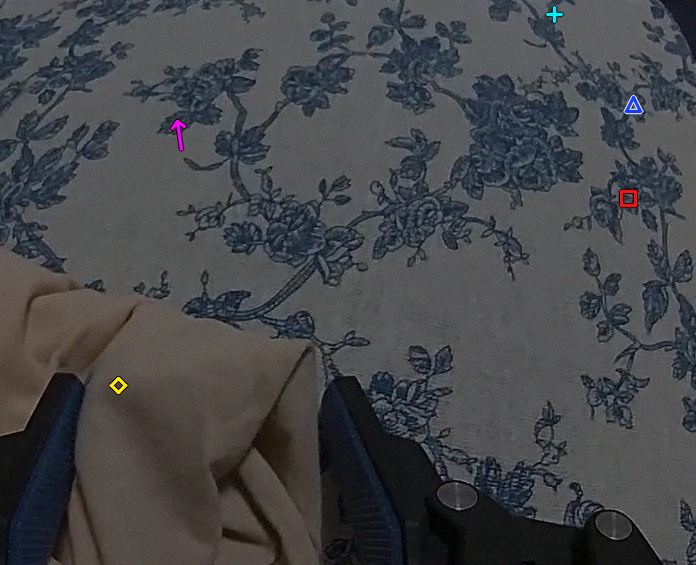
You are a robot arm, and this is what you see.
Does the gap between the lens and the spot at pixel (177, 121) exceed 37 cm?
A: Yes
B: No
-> B
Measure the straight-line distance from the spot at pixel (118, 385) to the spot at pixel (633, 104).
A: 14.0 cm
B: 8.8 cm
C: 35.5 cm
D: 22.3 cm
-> D
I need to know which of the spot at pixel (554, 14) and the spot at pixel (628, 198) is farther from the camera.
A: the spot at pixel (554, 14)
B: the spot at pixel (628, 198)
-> A
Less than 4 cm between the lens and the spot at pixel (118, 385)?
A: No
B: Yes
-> A
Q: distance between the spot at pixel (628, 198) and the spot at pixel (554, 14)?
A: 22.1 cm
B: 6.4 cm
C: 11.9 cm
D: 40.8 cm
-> C
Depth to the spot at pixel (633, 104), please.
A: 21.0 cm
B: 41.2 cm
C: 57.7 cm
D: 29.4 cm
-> A
